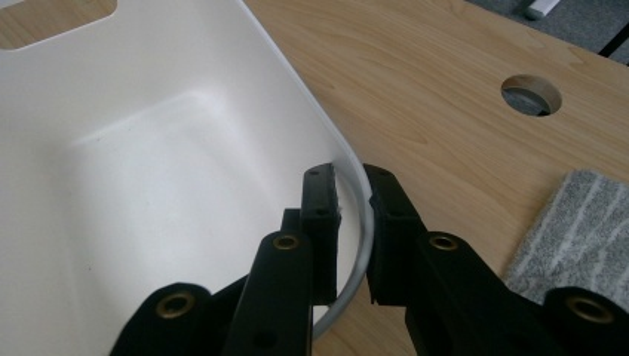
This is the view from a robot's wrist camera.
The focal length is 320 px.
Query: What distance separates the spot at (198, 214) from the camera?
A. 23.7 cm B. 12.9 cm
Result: A.
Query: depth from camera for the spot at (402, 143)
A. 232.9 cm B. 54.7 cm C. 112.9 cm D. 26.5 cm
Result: D.
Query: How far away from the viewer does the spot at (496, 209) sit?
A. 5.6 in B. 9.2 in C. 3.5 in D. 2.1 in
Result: B.
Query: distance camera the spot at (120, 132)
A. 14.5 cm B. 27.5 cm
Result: B.
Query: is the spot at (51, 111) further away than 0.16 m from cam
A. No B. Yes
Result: B.
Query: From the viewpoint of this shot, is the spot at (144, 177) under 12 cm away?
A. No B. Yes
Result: A.
